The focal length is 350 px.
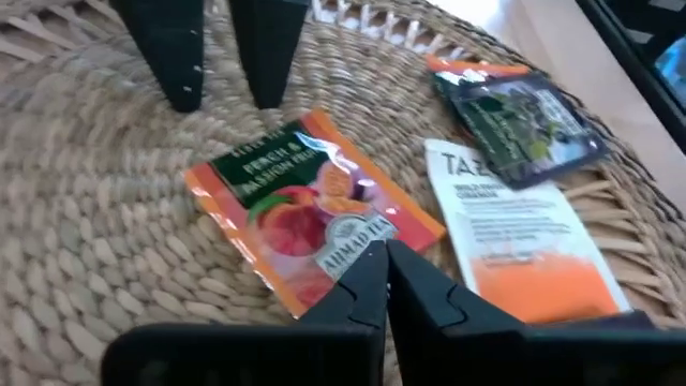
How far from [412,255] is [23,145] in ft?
0.472

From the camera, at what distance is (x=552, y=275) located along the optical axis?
0.124 meters

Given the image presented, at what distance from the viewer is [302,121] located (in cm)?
15.3

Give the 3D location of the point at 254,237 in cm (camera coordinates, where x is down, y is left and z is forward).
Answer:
(1.4, 3.1, 11.7)

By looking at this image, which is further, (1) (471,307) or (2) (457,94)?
(2) (457,94)

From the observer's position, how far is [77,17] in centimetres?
17.2

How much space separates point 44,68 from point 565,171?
0.239m

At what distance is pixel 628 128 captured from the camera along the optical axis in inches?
8.56

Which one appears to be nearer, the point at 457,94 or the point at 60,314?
the point at 60,314

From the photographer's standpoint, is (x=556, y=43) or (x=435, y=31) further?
(x=556, y=43)

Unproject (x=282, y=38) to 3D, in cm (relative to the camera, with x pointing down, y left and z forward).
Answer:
(-5.5, 2.2, 12.1)

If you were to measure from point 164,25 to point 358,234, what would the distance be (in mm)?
118

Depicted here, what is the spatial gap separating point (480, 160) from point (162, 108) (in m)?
0.143

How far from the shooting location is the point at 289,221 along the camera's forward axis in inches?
4.81

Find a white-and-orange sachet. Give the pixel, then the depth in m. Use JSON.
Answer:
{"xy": [526, 247], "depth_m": 0.130}

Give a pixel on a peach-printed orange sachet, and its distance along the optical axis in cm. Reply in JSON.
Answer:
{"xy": [311, 209], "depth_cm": 12.7}

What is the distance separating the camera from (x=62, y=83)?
14.6 centimetres

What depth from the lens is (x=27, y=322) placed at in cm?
9.4

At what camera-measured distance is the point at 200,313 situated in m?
0.103
